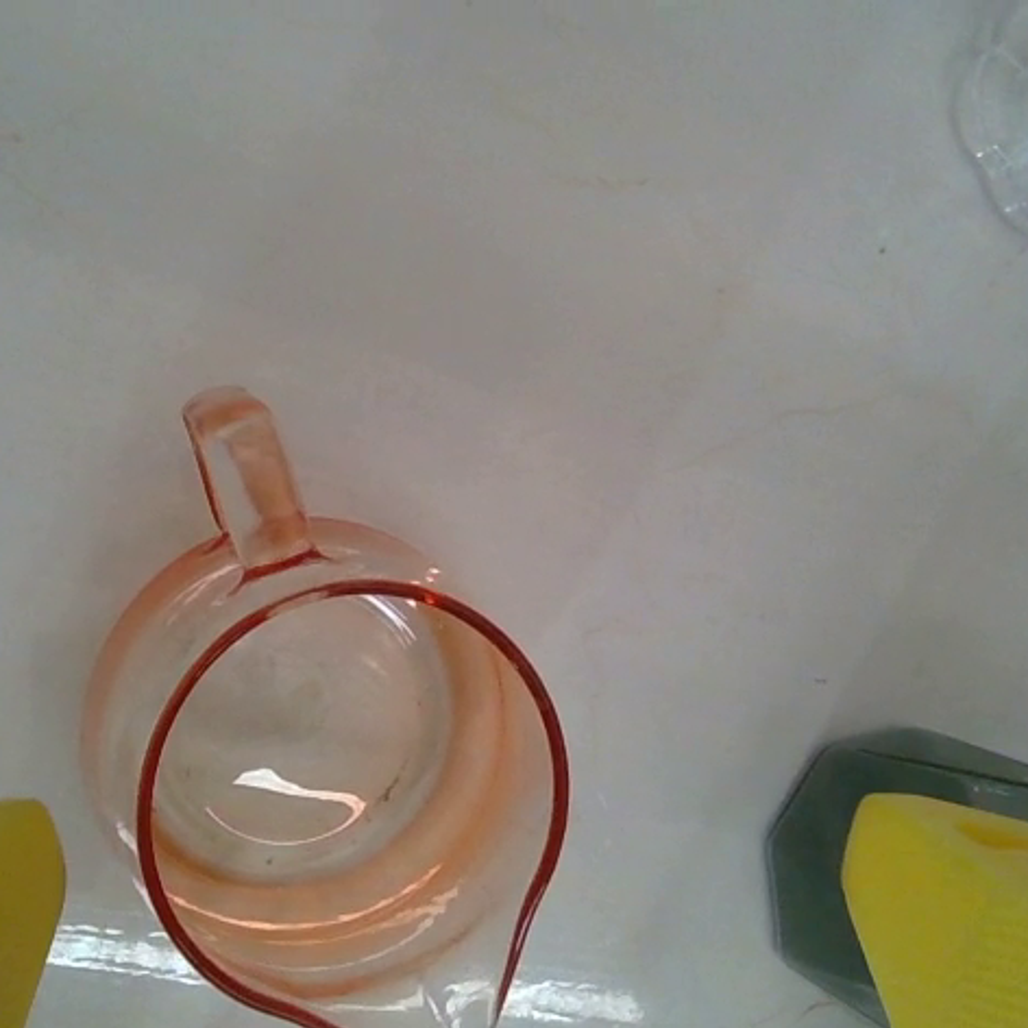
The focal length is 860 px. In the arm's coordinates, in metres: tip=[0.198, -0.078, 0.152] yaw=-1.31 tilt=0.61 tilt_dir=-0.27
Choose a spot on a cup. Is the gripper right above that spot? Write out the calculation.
Cup: pixel (323, 750)
Where the gripper would land: (274, 692)
Offset right in the picture ≈ 0.012 m
Offset up in the picture ≈ -0.016 m
Picture right, in the arm's axes = (cos(yaw), sin(yaw)) = (cos(-1.31), sin(-1.31)) = (0.258, -0.966)
Picture up, in the arm's axes = (-sin(yaw), cos(yaw)) = (0.966, 0.258)
Move = offset right × picture right + offset up × picture up = 0.012 × (0.258, -0.966) + (-0.016) × (0.966, 0.258) = (-0.012, -0.016) m
Goal = tip + move = (0.198, -0.078) + (-0.012, -0.016) = (0.186, -0.094) m
Length of the move = √((-0.012)² + (-0.016)²) = 0.02000 m
Lined up (within 0.02 m)? 0.02000 ≥ 0.02, so no
